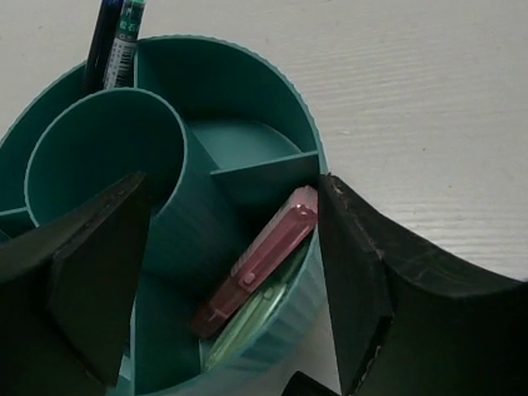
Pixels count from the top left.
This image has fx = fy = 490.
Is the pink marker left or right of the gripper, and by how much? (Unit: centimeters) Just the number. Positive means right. +0.8
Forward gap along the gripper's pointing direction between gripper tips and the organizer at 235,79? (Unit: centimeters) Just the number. 8.8
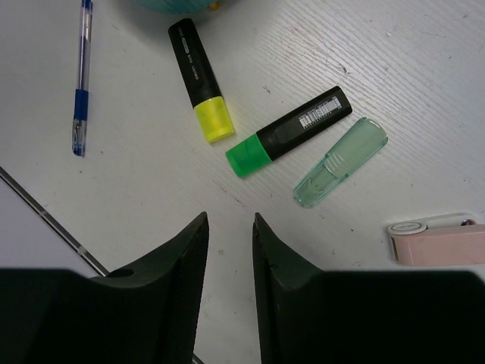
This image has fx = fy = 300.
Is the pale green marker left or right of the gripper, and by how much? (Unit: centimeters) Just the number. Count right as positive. +8.1
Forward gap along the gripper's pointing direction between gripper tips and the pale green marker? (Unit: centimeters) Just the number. 7.7
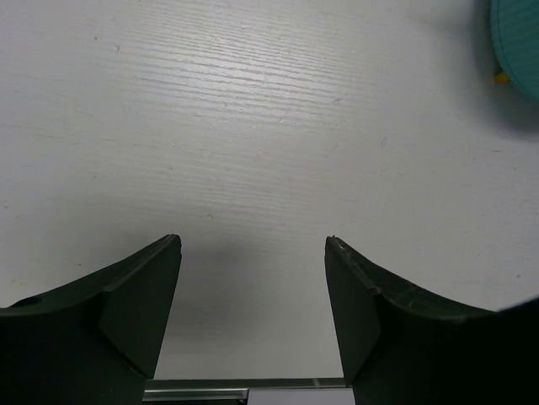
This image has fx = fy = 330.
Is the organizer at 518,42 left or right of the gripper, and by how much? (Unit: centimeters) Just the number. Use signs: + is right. +17.7
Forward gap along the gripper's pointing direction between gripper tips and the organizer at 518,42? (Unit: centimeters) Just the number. 14.6
